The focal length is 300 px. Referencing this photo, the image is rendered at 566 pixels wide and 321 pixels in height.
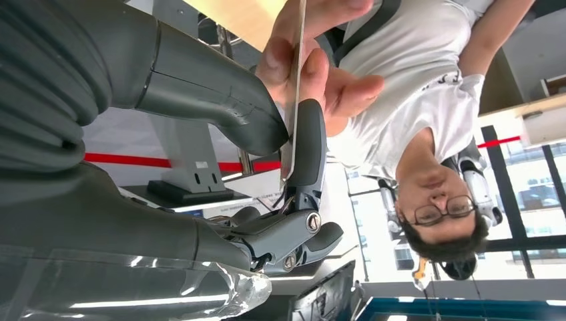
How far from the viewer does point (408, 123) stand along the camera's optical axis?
0.837 m

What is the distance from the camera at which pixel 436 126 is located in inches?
33.07

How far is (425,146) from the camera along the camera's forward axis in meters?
0.825

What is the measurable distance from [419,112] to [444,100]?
0.079m

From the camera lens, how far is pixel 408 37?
0.780 meters

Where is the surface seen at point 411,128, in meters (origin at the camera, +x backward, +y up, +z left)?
(-0.836, 0.086, -0.362)

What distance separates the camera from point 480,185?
4.912 ft

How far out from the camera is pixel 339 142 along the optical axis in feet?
2.827

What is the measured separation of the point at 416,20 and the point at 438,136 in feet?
1.049

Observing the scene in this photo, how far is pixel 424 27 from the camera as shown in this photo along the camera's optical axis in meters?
0.769

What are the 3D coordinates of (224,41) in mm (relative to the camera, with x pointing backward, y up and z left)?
(-1850, 733, 361)

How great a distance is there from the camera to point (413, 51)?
0.798 m
